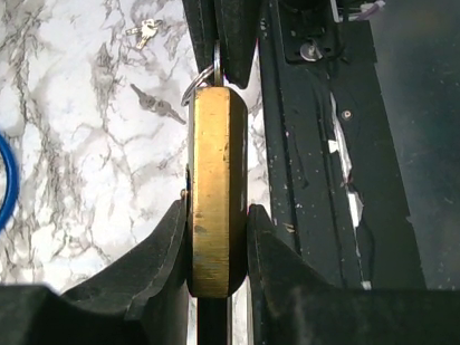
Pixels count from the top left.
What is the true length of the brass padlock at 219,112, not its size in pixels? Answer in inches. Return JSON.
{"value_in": 2.0}

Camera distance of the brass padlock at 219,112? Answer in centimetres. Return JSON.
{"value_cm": 10.3}

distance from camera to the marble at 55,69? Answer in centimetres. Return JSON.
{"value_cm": 58.3}

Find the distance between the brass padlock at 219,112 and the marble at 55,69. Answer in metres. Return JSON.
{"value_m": 0.549}

